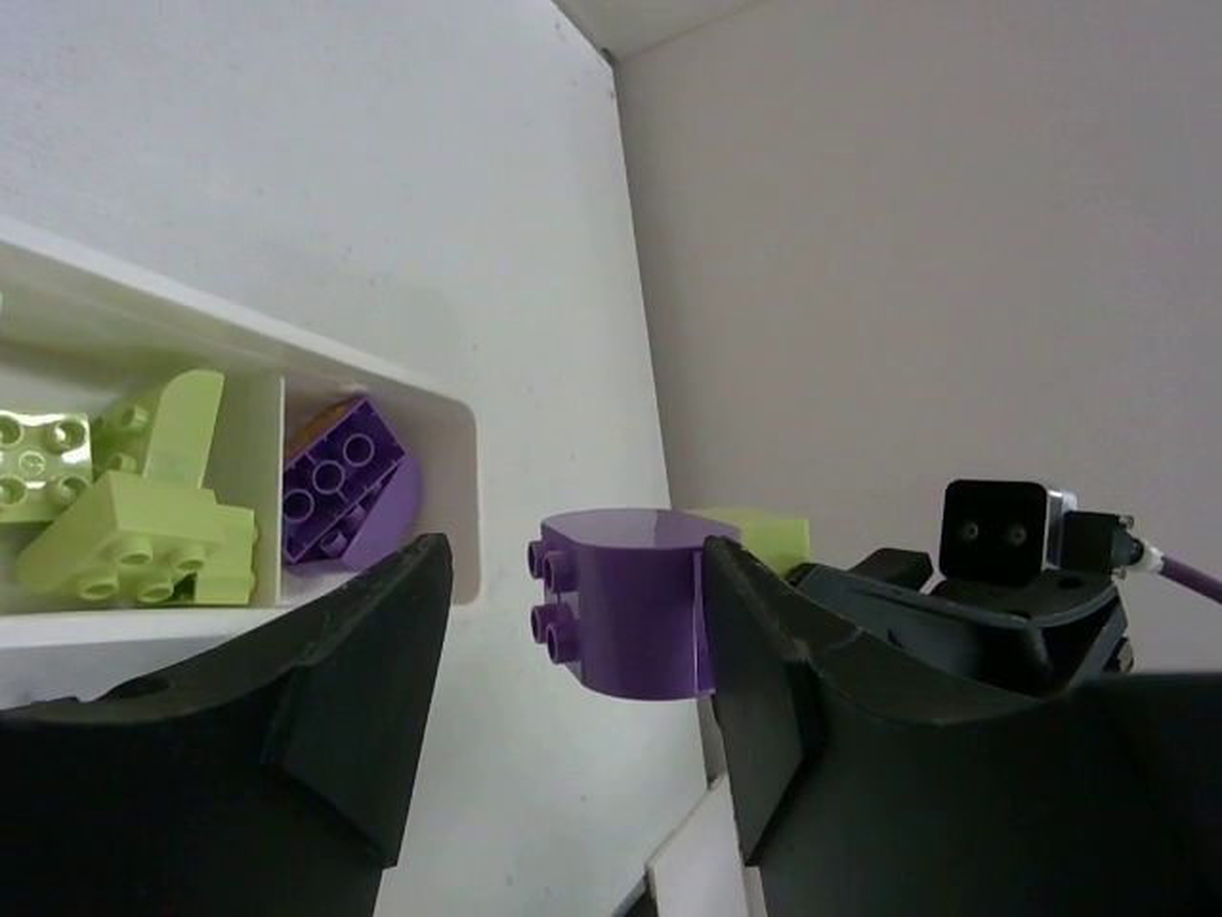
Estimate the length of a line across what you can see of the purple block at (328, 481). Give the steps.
True span ≈ 3.5 cm
Edge pixels: (291, 441), (353, 509)
Apparent span = √((353 − 291)² + (509 − 441)²) = 92 px
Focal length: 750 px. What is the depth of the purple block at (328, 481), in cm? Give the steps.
Depth = focal length × true span ÷ apparent span = 750 × 3.5 ÷ 92 = 28.5 cm
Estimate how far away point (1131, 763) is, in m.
0.035
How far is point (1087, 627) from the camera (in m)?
0.219
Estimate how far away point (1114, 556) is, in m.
0.264
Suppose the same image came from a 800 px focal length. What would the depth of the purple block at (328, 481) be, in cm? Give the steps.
Depth = focal length × true span ÷ apparent span = 800 × 3.5 ÷ 92 = 30.4 cm
